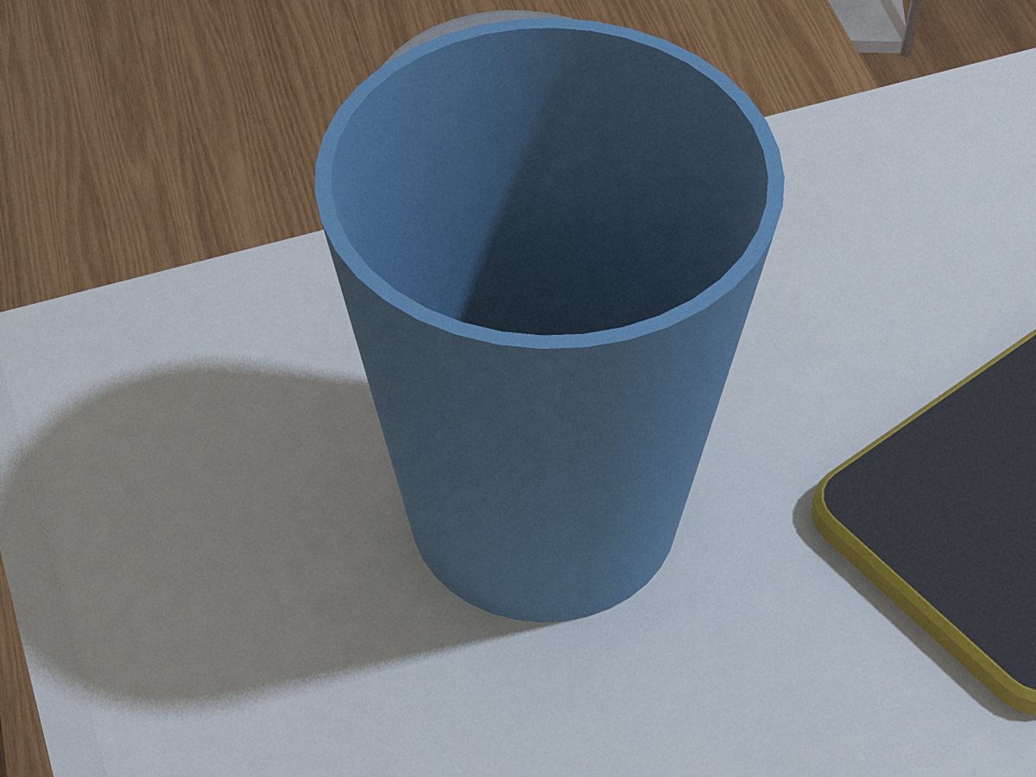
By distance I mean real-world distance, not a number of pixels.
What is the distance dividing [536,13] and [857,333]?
827mm

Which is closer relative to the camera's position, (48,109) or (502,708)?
(502,708)

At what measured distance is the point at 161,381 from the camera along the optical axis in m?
0.467

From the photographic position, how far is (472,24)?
1.264m

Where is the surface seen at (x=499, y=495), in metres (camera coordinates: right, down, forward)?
(-0.004, 0.021, 0.379)

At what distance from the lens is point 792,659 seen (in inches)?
16.45

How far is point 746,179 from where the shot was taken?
0.375m

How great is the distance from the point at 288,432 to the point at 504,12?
0.852m

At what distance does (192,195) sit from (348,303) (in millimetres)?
848

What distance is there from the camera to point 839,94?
1.247 metres

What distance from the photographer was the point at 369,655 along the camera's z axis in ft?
1.373

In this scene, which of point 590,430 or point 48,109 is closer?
point 590,430

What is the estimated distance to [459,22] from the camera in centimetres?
126.3

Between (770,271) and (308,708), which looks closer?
(308,708)

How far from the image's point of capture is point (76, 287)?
114.2 cm

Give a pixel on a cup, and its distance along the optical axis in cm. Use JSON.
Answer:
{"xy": [543, 240], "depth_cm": 42.3}

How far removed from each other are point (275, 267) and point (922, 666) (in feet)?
0.612

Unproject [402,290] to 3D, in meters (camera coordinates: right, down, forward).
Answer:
(-0.024, -0.020, 0.410)
